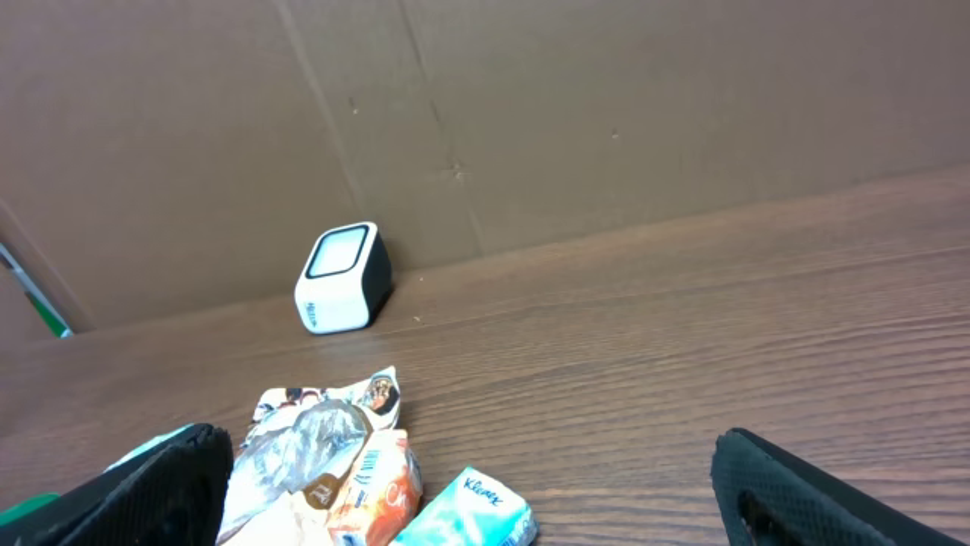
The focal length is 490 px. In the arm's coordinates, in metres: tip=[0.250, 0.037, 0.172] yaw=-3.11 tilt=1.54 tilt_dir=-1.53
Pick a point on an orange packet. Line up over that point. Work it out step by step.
Orange packet: pixel (375, 505)
Where the gripper would land: below the picture
Gap right in the picture ≈ -0.101 m
Gap up in the picture ≈ 0.114 m
Picture right, in the arm's axes = (cos(yaw), sin(yaw)) = (cos(-3.11), sin(-3.11)) = (-1.000, -0.032)
Picture up, in the arm's axes = (-sin(yaw), cos(yaw)) = (0.032, -1.000)
Move = gap right * picture right + gap up * picture up = -0.101 * (-1.000, -0.032) + 0.114 * (0.032, -1.000) = (0.105, -0.111) m
Goal = tip + move = (0.250, 0.037) + (0.105, -0.111) = (0.355, -0.074) m
Distance to move = sqrt(0.105^2 + (-0.111)^2) = 0.153 m
Lined up before moving (within 0.02 m)? 0.153 >= 0.02, so no
